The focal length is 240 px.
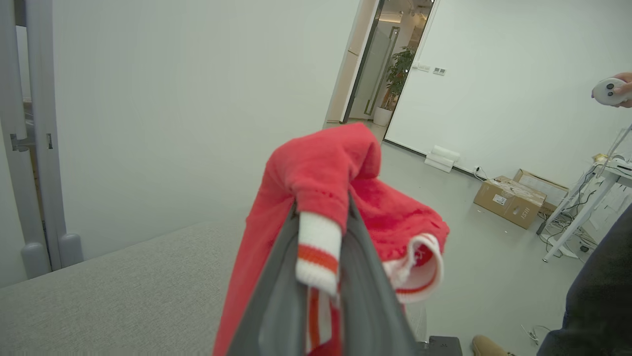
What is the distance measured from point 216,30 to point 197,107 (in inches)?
8.75

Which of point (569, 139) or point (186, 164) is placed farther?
point (569, 139)

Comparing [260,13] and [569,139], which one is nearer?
[260,13]

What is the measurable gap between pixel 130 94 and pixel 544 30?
5.11 meters

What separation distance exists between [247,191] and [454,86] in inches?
153.54

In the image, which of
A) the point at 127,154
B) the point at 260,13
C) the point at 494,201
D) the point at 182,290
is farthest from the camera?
the point at 494,201

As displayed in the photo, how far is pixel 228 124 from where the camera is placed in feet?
2.69

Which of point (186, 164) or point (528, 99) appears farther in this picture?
point (528, 99)

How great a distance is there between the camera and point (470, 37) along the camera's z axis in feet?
12.04

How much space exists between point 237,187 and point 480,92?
4.20 metres

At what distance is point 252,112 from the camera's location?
88.3 centimetres

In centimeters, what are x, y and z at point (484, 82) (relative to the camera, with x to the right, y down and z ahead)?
(263.2, -136.7, 370.4)

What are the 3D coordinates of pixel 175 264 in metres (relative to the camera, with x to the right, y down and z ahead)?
(-0.255, 0.171, 0.427)

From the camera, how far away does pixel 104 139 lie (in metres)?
0.56

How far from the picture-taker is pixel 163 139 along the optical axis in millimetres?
665

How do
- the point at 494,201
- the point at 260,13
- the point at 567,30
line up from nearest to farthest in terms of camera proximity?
the point at 260,13, the point at 494,201, the point at 567,30

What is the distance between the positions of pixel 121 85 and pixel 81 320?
483mm

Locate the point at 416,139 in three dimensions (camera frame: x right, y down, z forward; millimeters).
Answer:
(1659, -495, 3972)

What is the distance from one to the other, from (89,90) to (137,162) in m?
0.20

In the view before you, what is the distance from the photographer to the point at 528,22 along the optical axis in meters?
3.44

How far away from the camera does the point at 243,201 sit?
102.5 centimetres

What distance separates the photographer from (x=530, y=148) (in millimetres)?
3598

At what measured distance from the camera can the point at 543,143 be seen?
3.51 m
